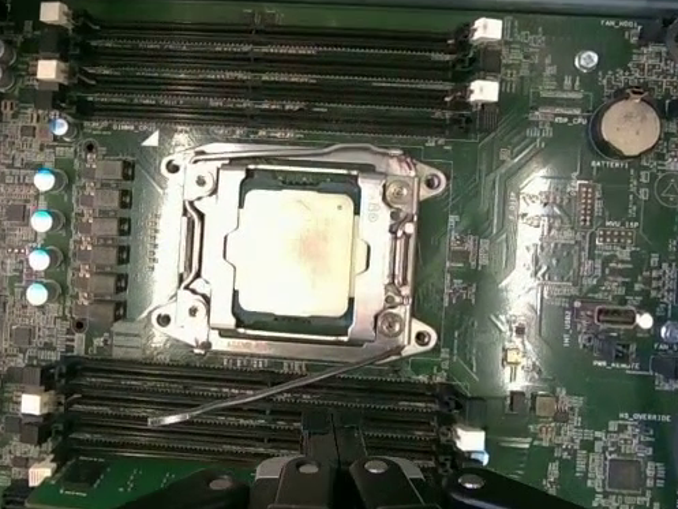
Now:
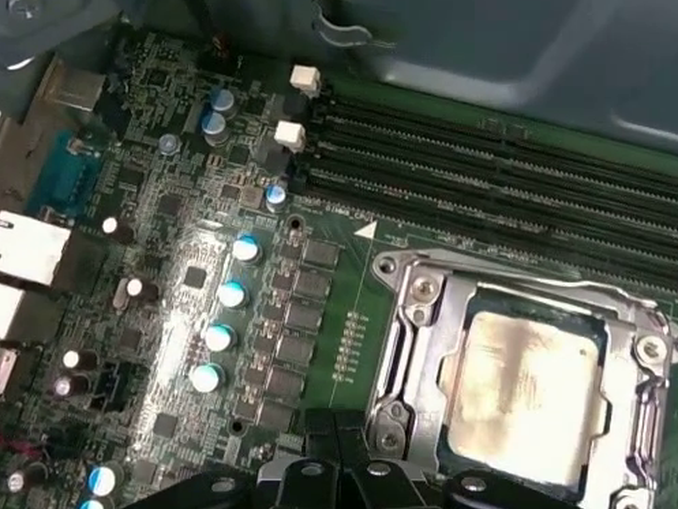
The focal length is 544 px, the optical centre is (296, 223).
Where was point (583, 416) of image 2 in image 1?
[346, 259]
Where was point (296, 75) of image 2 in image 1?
[44, 13]
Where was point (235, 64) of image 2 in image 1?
[4, 8]
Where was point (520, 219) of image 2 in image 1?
[283, 100]
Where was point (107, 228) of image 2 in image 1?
out of view
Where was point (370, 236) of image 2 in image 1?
[155, 144]
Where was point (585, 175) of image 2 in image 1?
[335, 46]
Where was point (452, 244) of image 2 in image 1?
[226, 136]
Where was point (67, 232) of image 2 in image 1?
out of view
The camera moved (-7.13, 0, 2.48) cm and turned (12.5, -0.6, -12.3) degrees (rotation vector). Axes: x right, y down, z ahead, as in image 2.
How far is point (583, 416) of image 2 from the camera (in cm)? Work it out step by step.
Match in image 1: (346, 259)
Lens distortion: small
Corrected for the turn = (346, 259) rotated by (-12.5, 0.6, 12.3) degrees = (332, 392)
Disparity in x = 332 − 583 = -251 px
Pixels from centre = 332 − 296 = 36 px
Depth = (focal length × move right − pixels from centre × move ahead) ÷ disparity = (544 × (-7.13) − 36 × 2.48) ÷ (-251) = (-3878.72 − 89.28) ÷ (-251) = -3968 ÷ (-251) = 15.8 cm
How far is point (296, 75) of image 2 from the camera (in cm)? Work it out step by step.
Match in image 1: (44, 13)
Lens distortion: small
Corrected for the turn = (44, 13) rotated by (-12.5, 0.6, 12.3) degrees = (102, 97)
Disparity in x = 102 − 296 = -194 px
Pixels from centre = 102 − 296 = -194 px
Depth = (focal length × move right − pixels from centre × move ahead) ÷ disparity = (544 × (-7.13) − (-194) × 2.48) ÷ (-194) = (-3878.72 − (-481.12)) ÷ (-194) = -3397.6 ÷ (-194) = 17.5 cm
